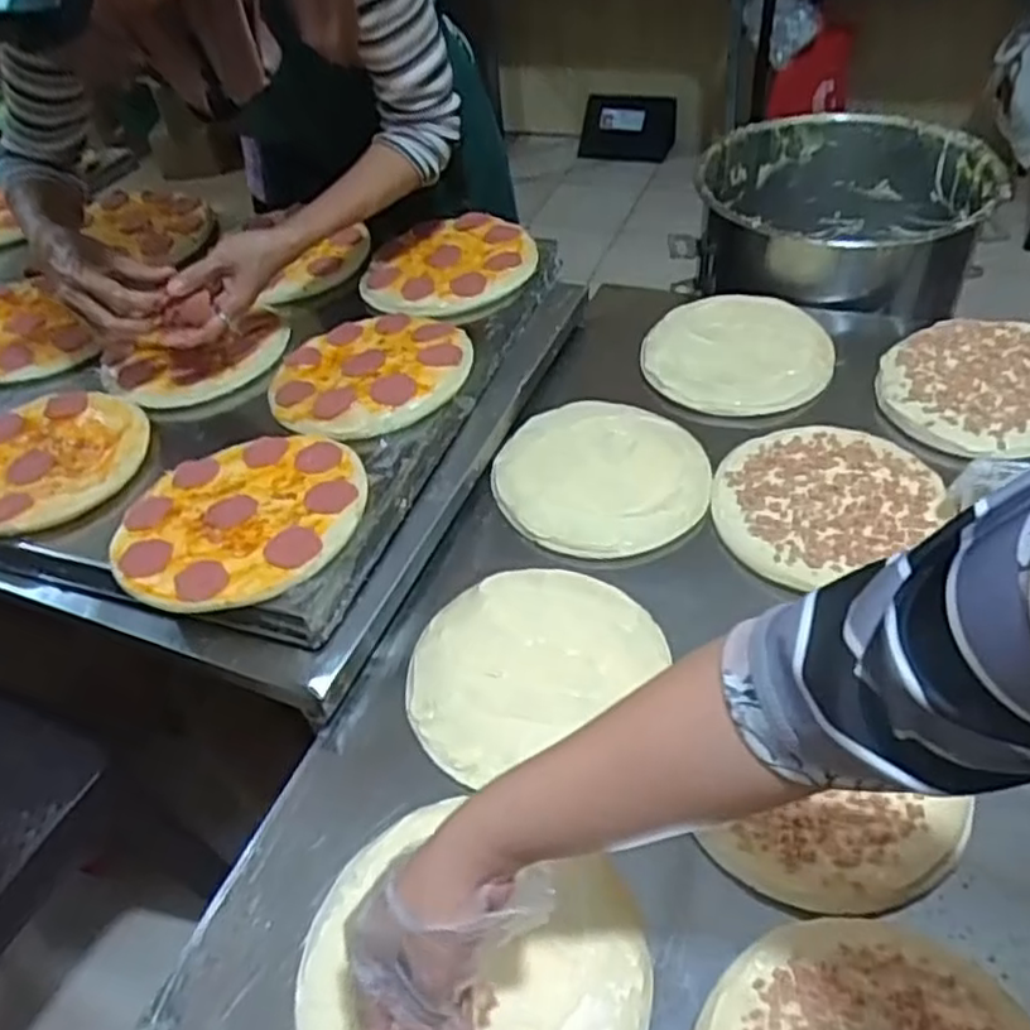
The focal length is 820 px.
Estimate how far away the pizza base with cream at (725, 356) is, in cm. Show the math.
Edge pixels: (639, 356), (835, 356)
Real span ≈ 21.5 cm
Apparent span = 835 - 639 = 196 px
Depth = focal length × real span / apparent span = 820 × 21.5 / 196 = 89.9 cm
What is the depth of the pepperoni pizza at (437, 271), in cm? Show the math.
Edge pixels: (360, 293), (537, 244)
Real span ≈ 20.9 cm
Apparent span = √((537 - 360)² + (293 - 244)²) = 184 px
Depth = focal length × real span / apparent span = 820 × 20.9 / 184 = 93.1 cm
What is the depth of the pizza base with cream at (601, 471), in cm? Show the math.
Edge pixels: (490, 481), (711, 481)
Real span ≈ 21.2 cm
Apparent span = 711 - 490 = 221 px
Depth = focal length × real span / apparent span = 820 × 21.2 / 221 = 78.7 cm
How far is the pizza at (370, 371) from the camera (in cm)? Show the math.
Edge pixels: (268, 398), (473, 357)
Real span ≈ 20.5 cm
Apparent span = √((473 - 268)² + (398 - 357)²) = 209 px
Depth = focal length × real span / apparent span = 820 × 20.5 / 209 = 80.4 cm
